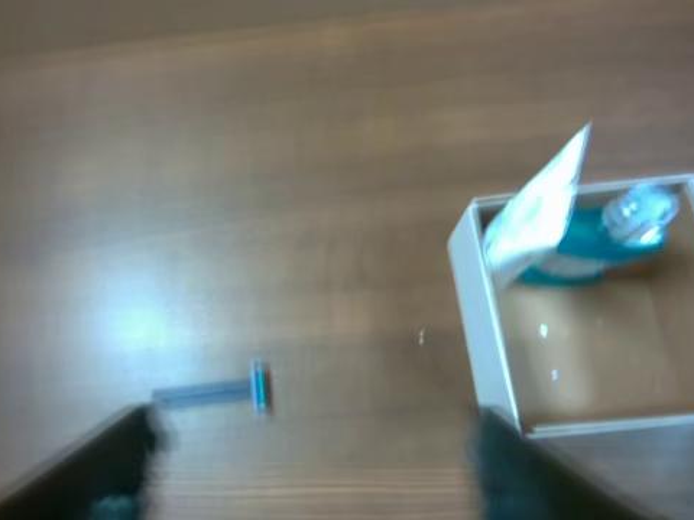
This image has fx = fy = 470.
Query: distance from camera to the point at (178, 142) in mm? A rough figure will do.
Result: 548 mm
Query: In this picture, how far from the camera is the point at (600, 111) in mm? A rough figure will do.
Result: 531 mm
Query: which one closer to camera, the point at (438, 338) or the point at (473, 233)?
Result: The point at (473, 233)
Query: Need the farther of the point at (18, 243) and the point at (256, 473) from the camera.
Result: The point at (18, 243)
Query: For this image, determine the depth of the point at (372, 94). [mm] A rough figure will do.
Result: 551 mm
